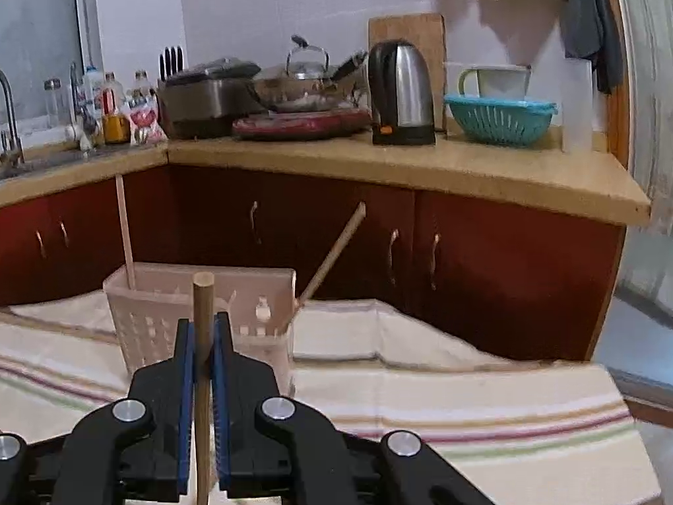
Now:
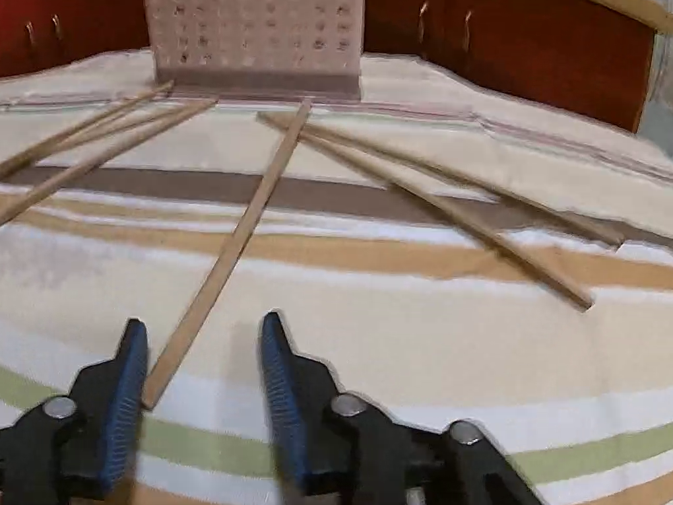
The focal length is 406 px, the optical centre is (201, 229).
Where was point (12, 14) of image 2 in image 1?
[24, 220]
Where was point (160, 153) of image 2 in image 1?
hidden
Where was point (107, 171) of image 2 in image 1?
hidden
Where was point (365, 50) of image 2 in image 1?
[341, 272]
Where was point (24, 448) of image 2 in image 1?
on the gripper
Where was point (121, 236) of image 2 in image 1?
out of view
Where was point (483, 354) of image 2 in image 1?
out of view
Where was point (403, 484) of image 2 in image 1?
on the gripper
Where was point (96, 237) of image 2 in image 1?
out of view
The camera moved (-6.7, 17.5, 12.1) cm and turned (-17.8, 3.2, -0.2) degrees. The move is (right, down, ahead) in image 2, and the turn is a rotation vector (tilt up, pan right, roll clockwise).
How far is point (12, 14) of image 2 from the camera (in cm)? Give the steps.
Same point in image 1: (24, 220)
Lens distortion: too large to triangulate
Depth by eye ≈ 70.8 cm
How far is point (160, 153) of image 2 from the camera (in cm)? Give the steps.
Same point in image 1: hidden, so can't triangulate
Depth by eye ≈ 24.9 cm
